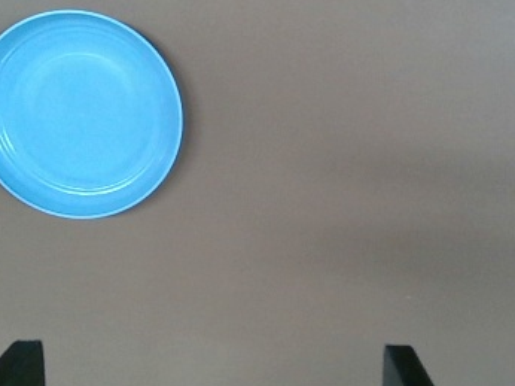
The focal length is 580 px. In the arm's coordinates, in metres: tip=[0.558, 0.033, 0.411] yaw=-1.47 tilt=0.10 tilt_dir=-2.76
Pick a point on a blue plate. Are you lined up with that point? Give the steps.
Blue plate: pixel (76, 112)
Where the gripper would land: (229, 119)
Offset right in the picture ≈ -0.146 m
Offset up in the picture ≈ 0.011 m
Picture right, in the arm's axes = (cos(yaw), sin(yaw)) = (cos(-1.47), sin(-1.47)) = (0.101, -0.995)
Picture up, in the arm's axes = (-sin(yaw), cos(yaw)) = (0.995, 0.101)
Move = offset right * picture right + offset up * picture up = -0.146 * (0.101, -0.995) + 0.011 * (0.995, 0.101) = (-0.004, 0.146) m
Target = tip + move = (0.558, 0.033) + (-0.004, 0.146) = (0.554, 0.179) m
Distance to move = sqrt((-0.004)^2 + 0.146^2) = 0.146 m
Lined up (within 0.02 m)? 0.146 >= 0.02, so no
